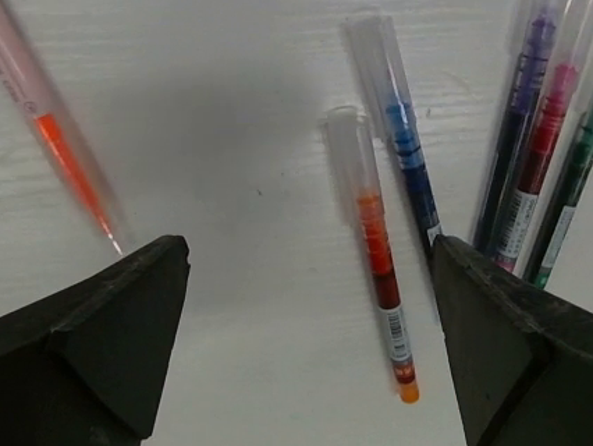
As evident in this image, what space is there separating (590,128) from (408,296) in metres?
0.103

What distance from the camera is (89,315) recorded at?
0.314 ft

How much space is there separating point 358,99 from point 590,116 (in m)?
0.101

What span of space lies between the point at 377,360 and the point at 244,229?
0.094 meters

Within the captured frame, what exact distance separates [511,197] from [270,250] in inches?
3.99

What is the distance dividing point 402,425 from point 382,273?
0.319 feet

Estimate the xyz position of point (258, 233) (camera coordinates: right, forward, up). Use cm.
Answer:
(-1.4, 20.7, -0.4)

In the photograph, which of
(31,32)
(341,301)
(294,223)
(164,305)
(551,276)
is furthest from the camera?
(551,276)

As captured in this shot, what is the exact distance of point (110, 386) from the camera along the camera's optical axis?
10.4 centimetres

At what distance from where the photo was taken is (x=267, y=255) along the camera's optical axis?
8.37 inches

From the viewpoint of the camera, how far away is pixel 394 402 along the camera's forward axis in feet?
0.869

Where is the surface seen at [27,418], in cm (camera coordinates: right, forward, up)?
(-3.7, 7.8, -2.7)

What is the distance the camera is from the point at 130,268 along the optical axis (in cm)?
11.9

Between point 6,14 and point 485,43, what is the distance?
157 mm

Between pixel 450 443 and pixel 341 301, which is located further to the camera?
pixel 450 443

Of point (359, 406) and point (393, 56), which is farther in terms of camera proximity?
point (359, 406)

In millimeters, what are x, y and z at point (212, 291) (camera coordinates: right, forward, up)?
(-32, 215, -26)

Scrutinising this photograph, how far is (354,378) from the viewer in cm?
25.2

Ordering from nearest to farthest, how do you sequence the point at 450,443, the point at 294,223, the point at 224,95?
the point at 224,95, the point at 294,223, the point at 450,443

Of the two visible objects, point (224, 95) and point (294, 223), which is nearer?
point (224, 95)

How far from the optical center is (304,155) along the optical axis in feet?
0.647

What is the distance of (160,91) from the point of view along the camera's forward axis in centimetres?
17.6

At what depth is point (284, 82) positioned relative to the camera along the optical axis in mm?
184
